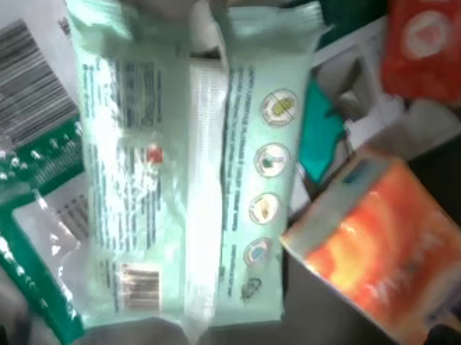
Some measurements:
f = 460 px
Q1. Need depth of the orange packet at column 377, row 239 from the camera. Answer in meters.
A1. 0.165 m

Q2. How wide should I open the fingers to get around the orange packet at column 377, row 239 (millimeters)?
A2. 48 mm

